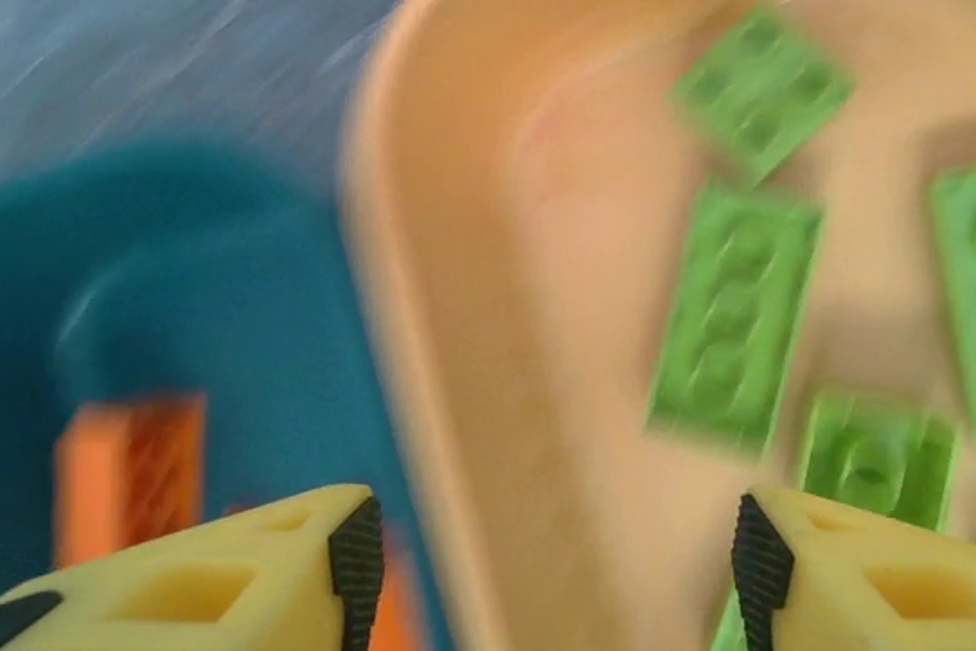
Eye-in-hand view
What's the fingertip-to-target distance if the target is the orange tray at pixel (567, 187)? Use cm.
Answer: 11.4 centimeters
